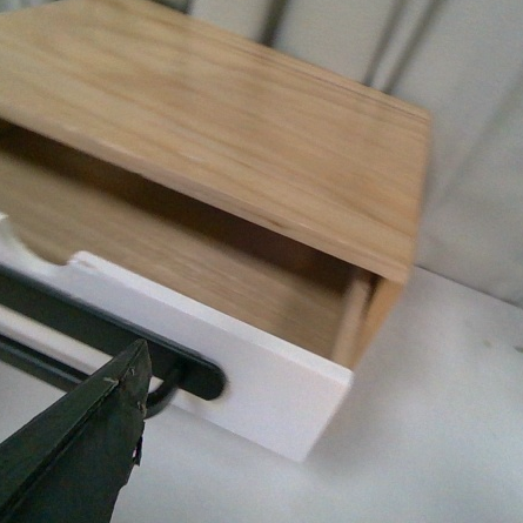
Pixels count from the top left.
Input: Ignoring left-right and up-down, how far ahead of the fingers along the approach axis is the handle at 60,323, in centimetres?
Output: 10.9 cm.
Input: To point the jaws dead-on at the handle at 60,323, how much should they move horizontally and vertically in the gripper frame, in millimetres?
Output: Shift 128 mm to the left and 83 mm down.
